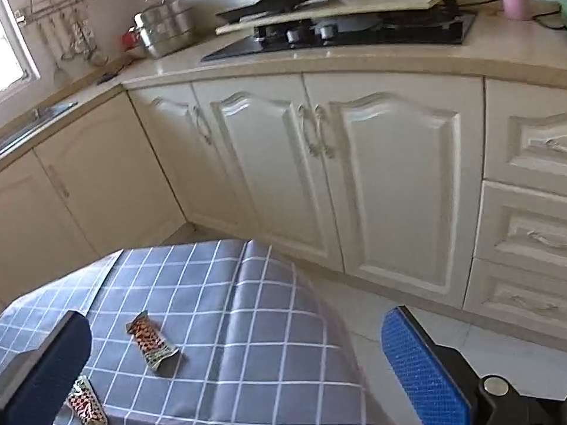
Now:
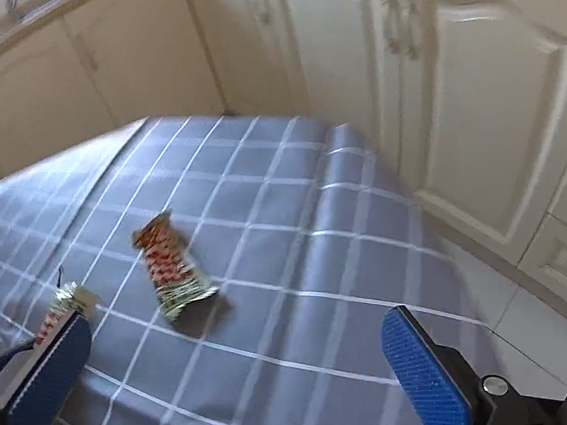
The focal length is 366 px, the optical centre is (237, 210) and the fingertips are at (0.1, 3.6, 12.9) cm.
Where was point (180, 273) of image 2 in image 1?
[157, 345]
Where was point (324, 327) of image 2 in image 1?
[239, 360]
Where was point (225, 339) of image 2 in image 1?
[186, 375]
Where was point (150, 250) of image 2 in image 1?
[138, 334]
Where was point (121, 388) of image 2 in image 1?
[129, 412]
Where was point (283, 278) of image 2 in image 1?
[215, 339]
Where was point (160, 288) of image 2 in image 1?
[146, 354]
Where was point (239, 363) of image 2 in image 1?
[195, 386]
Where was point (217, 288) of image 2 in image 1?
[179, 349]
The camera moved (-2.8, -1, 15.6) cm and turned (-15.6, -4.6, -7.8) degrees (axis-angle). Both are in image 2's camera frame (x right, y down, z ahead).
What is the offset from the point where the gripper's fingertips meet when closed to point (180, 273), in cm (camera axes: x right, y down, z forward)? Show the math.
Same point in image 1: (157, 345)
Lens distortion: too large to triangulate
Depth by eye ≈ 20.9 cm
Right of the camera = (x - centre x) * depth / focal length = (180 - 237) * 20.9 / 366 = -3.3 cm
Down from the camera = (y - centre y) * depth / focal length = (273 - 210) * 20.9 / 366 = 3.6 cm
Offset = (right, down, depth) - fingertips = (-3.3, 3.6, 20.9) - (0.1, 3.6, 12.9) = (-3.4, 0.0, 8.0) cm
If I closed now, would that point be between the fingertips? no
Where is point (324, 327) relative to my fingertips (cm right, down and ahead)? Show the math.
Same point in image 1: (239, 360)
Lens distortion: too large to triangulate
Depth by eye ≈ 17.0 cm
Right of the camera ≈ 4.3 cm
Down from the camera ≈ 5.8 cm
Offset = (right, down, depth) - fingertips = (4.3, 5.8, 17.0) - (0.1, 3.6, 12.9) = (4.2, 2.2, 4.1) cm
If I closed now, would that point be between the fingertips? no
